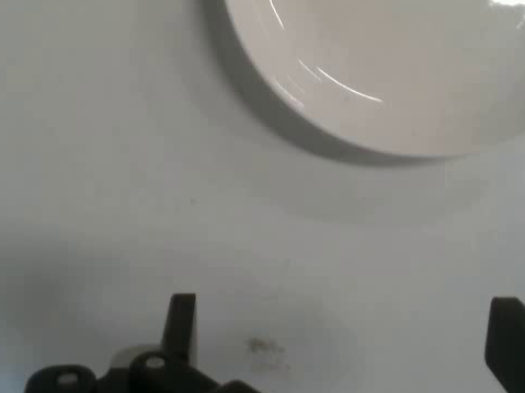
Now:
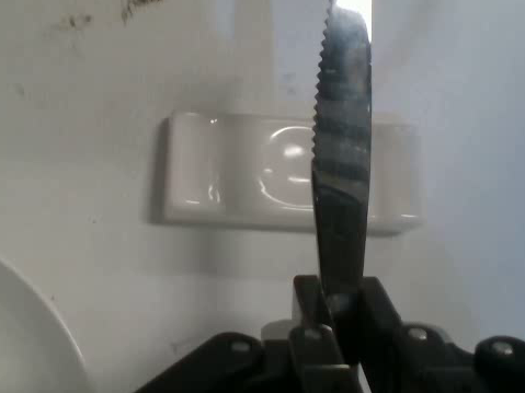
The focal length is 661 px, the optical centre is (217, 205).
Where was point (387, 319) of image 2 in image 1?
on the gripper
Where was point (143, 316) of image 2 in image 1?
out of view
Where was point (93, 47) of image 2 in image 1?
out of view
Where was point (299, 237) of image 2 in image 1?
out of view
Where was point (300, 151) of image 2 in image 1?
out of view
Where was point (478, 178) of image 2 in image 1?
out of view
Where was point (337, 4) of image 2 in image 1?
out of view
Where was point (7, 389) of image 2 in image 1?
out of view
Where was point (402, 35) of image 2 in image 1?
out of view
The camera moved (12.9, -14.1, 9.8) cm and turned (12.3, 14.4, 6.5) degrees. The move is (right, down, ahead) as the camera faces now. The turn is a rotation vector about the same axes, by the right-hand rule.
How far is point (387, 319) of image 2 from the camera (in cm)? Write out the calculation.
Same point in image 1: it moves with the camera, so can't triangulate
Depth ≈ 15.2 cm
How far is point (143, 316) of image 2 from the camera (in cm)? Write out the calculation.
Same point in image 1: out of view, so can't triangulate
Depth ≈ 26.2 cm
